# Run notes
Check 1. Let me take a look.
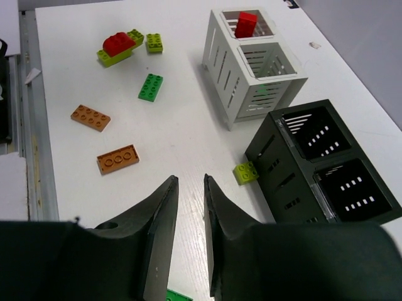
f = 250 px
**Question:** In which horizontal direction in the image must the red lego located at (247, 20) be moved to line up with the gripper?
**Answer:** left

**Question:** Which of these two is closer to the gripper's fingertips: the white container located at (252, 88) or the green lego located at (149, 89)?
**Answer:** the white container

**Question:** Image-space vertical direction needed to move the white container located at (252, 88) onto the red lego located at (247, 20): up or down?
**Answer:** up

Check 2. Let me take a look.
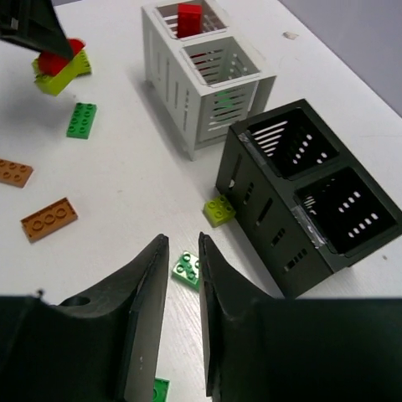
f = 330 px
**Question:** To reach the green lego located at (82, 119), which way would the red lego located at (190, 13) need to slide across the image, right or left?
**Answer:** left

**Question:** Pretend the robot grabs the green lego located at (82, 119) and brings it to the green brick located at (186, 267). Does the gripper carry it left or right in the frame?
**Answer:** right

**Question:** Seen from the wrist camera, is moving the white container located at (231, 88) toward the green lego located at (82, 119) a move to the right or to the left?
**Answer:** left

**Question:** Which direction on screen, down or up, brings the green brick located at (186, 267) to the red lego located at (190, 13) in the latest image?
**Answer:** up

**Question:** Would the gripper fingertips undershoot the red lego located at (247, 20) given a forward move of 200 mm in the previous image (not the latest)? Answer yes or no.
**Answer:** yes

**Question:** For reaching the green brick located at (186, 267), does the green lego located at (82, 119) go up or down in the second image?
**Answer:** down

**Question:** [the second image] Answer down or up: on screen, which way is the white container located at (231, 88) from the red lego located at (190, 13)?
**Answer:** down

